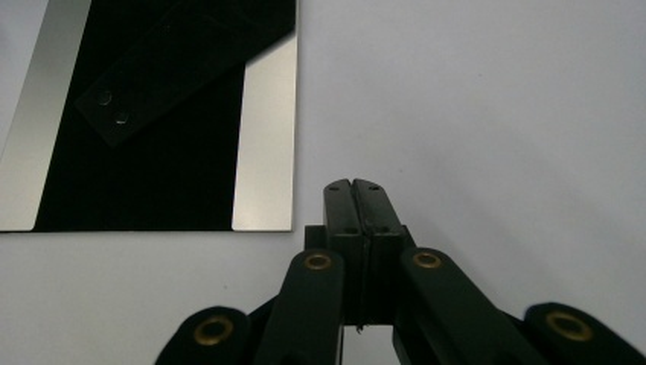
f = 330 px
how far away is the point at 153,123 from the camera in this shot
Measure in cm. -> about 18.0 cm
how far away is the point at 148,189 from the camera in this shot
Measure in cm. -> about 16.9 cm
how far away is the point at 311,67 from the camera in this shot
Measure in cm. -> about 18.6 cm
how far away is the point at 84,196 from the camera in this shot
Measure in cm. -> about 17.0 cm
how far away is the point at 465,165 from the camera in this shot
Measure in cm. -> about 16.5 cm
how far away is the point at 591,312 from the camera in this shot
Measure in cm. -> about 14.3 cm
